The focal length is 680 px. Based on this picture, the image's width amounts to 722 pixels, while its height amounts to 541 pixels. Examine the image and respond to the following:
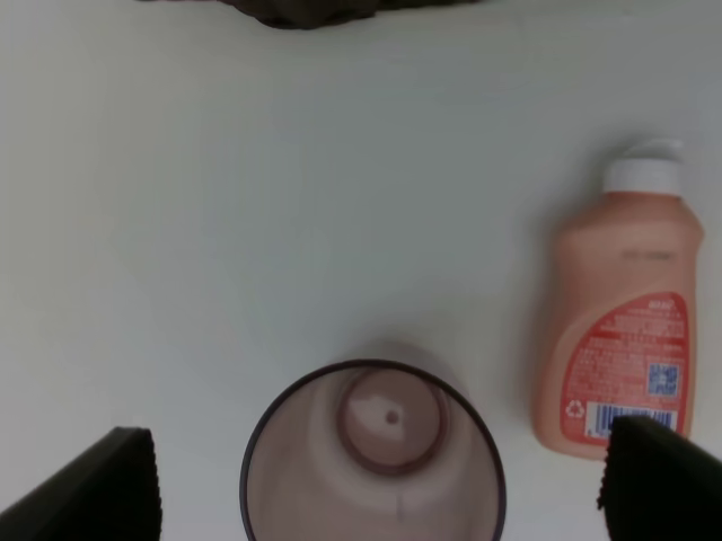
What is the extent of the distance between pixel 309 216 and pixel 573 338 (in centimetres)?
11.3

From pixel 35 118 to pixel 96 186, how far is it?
0.039 m

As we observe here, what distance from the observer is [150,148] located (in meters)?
0.284

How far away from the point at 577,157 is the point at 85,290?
0.207 meters

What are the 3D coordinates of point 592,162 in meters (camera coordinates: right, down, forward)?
(0.088, -0.044, 0.268)

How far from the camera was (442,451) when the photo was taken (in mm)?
274

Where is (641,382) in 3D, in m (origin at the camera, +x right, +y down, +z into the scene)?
(0.094, 0.037, 0.236)

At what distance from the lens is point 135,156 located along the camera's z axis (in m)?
0.285

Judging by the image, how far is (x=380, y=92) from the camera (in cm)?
27.6

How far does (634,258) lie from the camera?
0.779 ft

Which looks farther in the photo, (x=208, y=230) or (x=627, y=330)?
(x=208, y=230)

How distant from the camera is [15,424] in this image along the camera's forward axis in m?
0.289

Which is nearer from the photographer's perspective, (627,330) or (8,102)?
(627,330)

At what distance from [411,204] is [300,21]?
81 millimetres

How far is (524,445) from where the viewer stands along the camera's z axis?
27.0 centimetres

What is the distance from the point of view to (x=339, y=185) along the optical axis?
10.95 inches

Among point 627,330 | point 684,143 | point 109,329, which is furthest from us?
point 109,329
